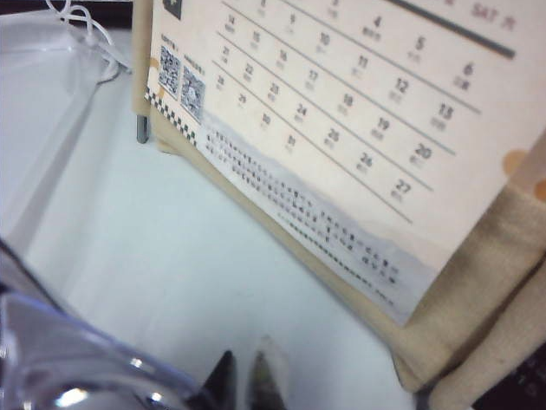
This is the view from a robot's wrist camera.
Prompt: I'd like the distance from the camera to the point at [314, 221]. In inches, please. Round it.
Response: About 5 inches

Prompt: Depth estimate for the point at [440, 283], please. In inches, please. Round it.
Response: About 4 inches

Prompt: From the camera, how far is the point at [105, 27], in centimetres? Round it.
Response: About 29 centimetres

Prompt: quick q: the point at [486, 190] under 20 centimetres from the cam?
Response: Yes

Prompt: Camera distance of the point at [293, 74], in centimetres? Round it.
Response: About 12 centimetres

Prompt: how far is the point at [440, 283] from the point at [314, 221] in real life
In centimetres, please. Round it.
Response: About 4 centimetres

